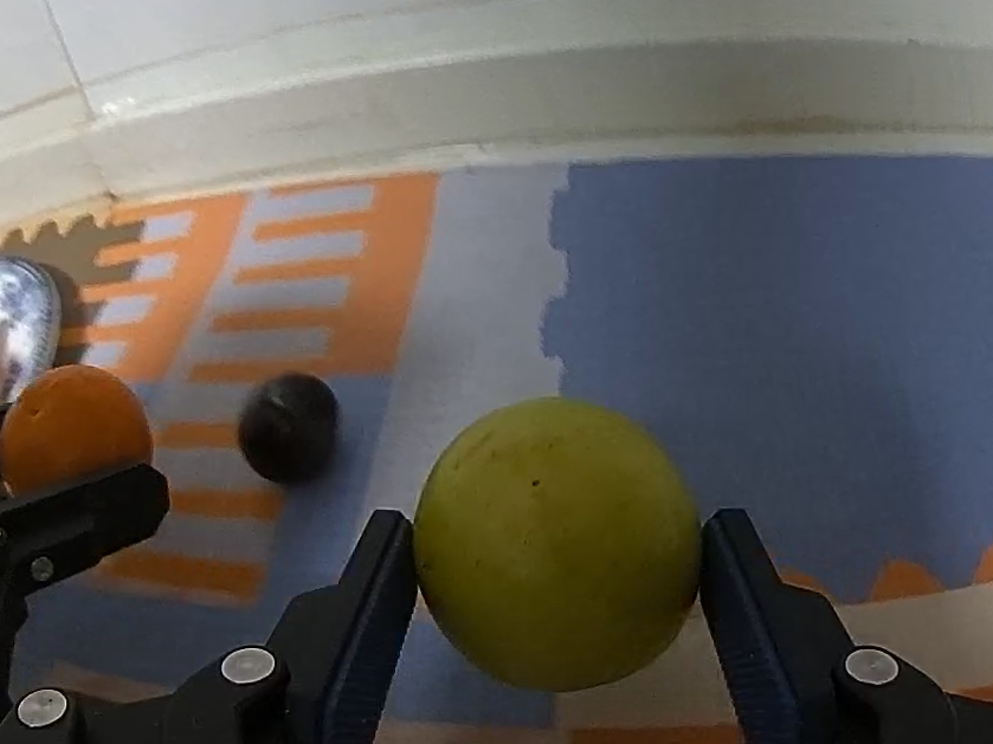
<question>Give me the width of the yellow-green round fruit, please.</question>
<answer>about 44 mm</answer>
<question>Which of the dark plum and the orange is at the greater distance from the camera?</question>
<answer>the dark plum</answer>
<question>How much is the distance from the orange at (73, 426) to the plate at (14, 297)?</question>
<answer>about 187 mm</answer>
